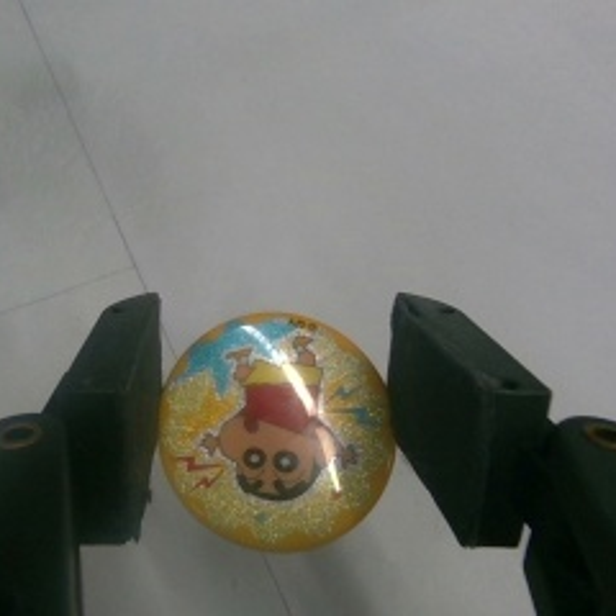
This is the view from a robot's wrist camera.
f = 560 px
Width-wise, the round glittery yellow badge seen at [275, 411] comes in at 35 millimetres.
